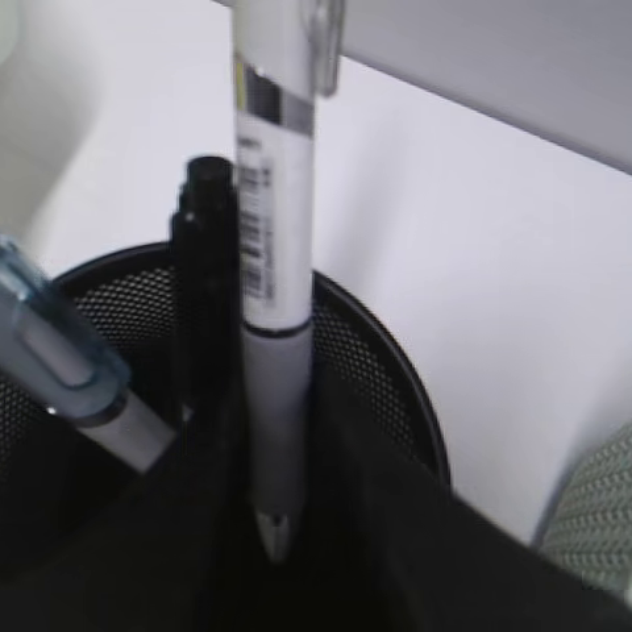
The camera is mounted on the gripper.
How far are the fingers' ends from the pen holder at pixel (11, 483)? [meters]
roughly 0.050 meters
